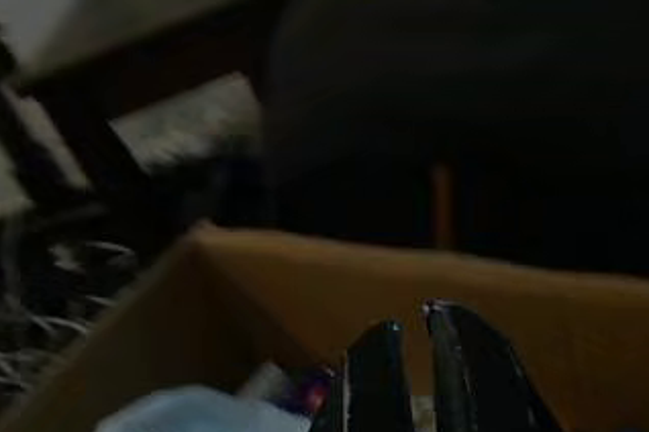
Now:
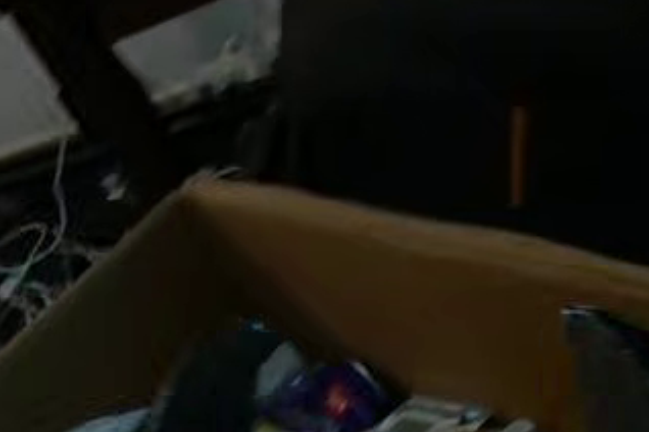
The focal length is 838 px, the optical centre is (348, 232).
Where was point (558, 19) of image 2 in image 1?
[490, 112]
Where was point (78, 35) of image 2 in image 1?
[90, 121]
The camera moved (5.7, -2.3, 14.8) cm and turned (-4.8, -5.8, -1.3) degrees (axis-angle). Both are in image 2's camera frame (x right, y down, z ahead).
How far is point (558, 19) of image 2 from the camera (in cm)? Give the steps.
Match in image 1: (490, 112)
Lens distortion: small
Corrected for the turn = (490, 112) rotated by (4.8, 5.8, 1.3) degrees = (586, 40)
Parallax in x = 586 - 558 = 28 px
Pixels from centre = 586 - 348 = 238 px
Depth = (focal length * move right - pixels from centre * move ahead) / parallax = (838 * 5.7 - 238 * 14.8) / 28 = (4776.6 - 3522.4) / 28 = 1254.2 / 28 = 44.8 cm
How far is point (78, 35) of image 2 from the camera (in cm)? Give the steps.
Match in image 1: (90, 121)
Lens distortion: small
Corrected for the turn = (90, 121) rotated by (4.8, 5.8, 1.3) degrees = (181, 47)
Parallax in x = 181 - 78 = 103 px
Pixels from centre = 181 - 348 = -167 px
Depth = (focal length * move right - pixels from centre * move ahead) / parallax = (838 * 5.7 - (-167) * 14.8) / 103 = (4776.6 - (-2471.6)) / 103 = 7248.2 / 103 = 70.4 cm
